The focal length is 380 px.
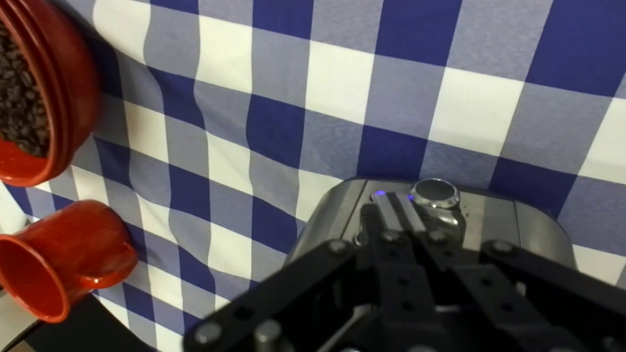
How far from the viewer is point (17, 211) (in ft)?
1.496

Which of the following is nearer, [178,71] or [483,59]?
[483,59]

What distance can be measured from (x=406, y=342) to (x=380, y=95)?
0.178 meters

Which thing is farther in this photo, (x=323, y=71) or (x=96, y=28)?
(x=96, y=28)

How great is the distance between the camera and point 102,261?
350 millimetres

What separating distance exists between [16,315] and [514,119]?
1148mm

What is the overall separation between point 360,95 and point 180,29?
0.133 m

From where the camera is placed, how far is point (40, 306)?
0.359 metres

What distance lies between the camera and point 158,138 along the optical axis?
31.7cm

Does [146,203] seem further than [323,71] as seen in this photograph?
Yes

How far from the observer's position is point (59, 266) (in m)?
0.318

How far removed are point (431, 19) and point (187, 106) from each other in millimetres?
185

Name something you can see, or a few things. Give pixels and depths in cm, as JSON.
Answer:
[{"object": "knob", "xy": [434, 191], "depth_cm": 20.0}, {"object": "lever", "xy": [449, 220], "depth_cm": 19.1}]

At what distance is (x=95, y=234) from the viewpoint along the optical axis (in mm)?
355

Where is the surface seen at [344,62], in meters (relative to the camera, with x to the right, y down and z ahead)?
(0.019, -0.069, 0.230)

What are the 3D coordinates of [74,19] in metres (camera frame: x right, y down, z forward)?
(-0.180, -0.118, 0.290)

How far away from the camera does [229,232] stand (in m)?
0.331

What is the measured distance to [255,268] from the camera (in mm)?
338
